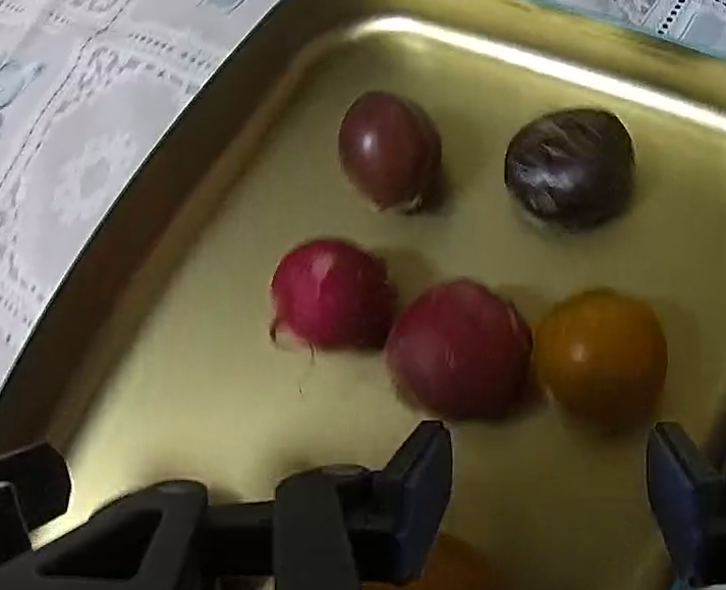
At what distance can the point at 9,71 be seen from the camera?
37.2 cm

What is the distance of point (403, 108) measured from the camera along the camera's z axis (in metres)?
0.24

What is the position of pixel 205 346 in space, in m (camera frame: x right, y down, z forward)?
(-0.055, 0.018, 0.260)

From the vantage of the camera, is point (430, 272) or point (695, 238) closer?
point (695, 238)

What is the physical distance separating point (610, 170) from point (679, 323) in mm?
52

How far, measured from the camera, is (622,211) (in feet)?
0.77

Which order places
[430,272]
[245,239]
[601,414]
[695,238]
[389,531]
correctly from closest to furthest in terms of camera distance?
[389,531] < [601,414] < [695,238] < [430,272] < [245,239]

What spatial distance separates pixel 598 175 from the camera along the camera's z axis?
0.22m

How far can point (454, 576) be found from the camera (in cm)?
18.0

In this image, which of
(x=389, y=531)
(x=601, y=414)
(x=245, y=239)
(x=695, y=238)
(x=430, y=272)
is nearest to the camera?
(x=389, y=531)

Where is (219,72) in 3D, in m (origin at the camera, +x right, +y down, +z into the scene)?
(-0.055, -0.079, 0.266)

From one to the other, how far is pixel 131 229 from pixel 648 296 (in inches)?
6.93

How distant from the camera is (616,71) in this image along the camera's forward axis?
24.5 cm

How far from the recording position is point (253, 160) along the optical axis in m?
0.28

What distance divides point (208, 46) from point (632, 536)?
0.848 feet

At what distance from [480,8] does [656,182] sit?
0.09 m

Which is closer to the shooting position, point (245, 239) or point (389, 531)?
point (389, 531)

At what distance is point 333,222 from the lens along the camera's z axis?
266mm

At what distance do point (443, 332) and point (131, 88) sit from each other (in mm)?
206

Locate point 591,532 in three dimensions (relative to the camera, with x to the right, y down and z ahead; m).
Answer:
(0.061, 0.068, 0.199)

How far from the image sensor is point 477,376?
198mm

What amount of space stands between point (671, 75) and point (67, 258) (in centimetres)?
24.3
